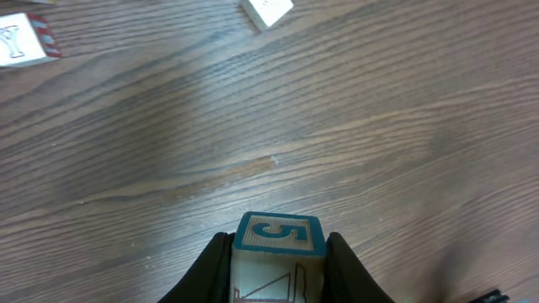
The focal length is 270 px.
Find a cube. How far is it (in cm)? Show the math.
Location: (278, 257)
Endpoints: (231, 257), (323, 259)
Size in the image = √((323 - 231)² + (259 - 257)²) = 92 px
Actual size ≈ 2.6 cm
Distance = focal length · actual size / size in the image = 270 · 2.6 / 92 = 7.6 cm
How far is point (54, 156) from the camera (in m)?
0.24
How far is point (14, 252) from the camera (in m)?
0.25
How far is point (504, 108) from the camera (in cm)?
36.9
